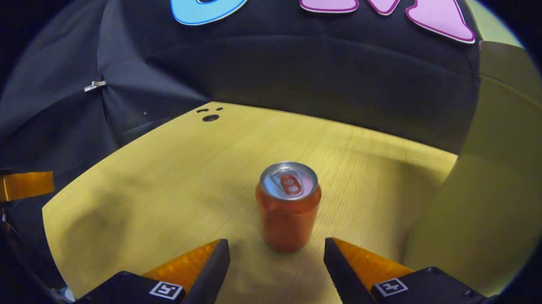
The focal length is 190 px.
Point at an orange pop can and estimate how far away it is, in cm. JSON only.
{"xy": [288, 191], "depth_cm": 16.0}
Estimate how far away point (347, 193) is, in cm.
29.9
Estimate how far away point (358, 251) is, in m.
0.11
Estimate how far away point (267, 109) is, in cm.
61.0
